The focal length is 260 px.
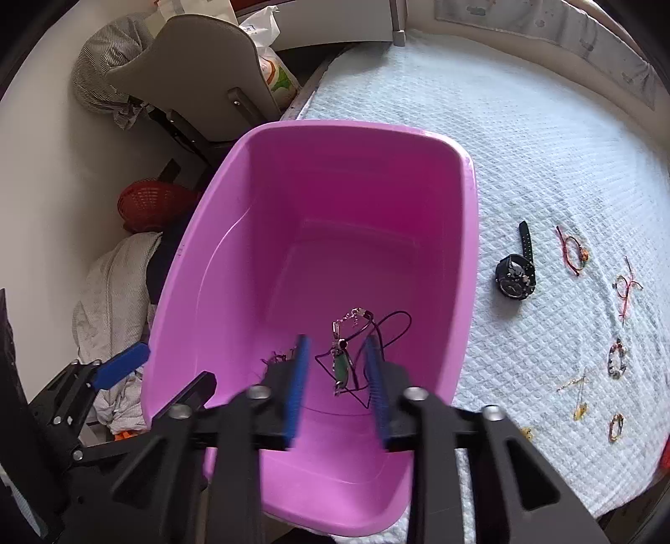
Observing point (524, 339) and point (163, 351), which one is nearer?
point (163, 351)

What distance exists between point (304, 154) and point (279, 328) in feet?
0.788

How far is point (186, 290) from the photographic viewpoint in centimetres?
22.5

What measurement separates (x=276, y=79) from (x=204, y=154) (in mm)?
421

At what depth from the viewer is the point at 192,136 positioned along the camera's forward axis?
0.662m

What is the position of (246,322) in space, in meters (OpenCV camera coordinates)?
(-0.123, 0.050, 0.334)

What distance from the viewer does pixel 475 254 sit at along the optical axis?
16.9 centimetres

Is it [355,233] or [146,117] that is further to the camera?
[146,117]

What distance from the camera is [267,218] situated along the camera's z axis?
1.079 ft

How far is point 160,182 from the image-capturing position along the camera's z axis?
2.148 feet

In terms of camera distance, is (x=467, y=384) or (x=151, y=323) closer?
(x=467, y=384)

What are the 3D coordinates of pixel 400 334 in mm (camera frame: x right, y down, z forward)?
(86, 66, 337)

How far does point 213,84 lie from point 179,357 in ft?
2.030

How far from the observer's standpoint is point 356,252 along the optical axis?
0.380 meters

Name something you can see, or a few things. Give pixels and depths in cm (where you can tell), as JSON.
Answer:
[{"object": "green pendant", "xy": [341, 368]}, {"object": "beaded bracelet", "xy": [617, 359]}, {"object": "pink plastic bin", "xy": [335, 188], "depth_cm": 31.9}, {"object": "black watch", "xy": [516, 271], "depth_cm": 29.4}]

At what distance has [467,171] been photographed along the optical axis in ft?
0.614

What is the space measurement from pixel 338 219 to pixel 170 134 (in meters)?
0.887

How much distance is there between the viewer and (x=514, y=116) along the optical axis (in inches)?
16.22
